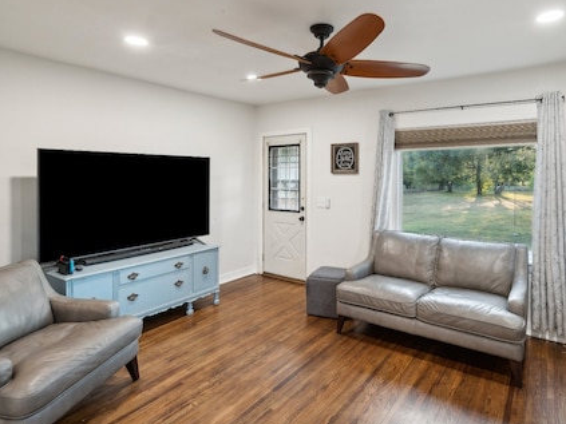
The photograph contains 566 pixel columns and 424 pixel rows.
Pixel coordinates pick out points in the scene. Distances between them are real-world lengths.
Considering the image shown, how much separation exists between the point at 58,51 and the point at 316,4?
2427 mm

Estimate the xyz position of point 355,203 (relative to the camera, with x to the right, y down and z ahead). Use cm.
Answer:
(97, -12, 443)

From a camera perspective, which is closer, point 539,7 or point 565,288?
point 539,7

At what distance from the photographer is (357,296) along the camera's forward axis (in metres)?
3.24

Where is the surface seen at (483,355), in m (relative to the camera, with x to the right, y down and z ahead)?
(1.74, 1.22, 2.91)

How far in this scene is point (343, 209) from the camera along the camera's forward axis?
4559 millimetres

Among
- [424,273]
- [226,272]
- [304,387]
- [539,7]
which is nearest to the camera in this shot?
[539,7]

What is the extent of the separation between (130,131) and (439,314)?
3660mm

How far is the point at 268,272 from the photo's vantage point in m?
5.53

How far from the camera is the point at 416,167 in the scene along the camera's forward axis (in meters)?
4.01

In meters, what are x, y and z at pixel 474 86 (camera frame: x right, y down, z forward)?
(2.04, -1.33, 3.31)

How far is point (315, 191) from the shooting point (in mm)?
4813

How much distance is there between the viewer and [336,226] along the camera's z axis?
465 cm

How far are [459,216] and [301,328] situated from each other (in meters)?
2.13

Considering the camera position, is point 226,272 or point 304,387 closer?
point 304,387

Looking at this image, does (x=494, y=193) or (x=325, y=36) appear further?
(x=494, y=193)

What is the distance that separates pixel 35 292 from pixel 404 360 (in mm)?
2818

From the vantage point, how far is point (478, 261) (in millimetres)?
3124

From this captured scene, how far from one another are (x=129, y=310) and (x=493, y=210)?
380 centimetres

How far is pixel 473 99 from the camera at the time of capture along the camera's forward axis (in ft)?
11.0

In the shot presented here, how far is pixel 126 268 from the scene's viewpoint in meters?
3.54

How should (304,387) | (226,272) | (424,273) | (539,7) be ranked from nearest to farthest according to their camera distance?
(539,7)
(304,387)
(424,273)
(226,272)

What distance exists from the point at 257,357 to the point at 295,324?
0.71 m
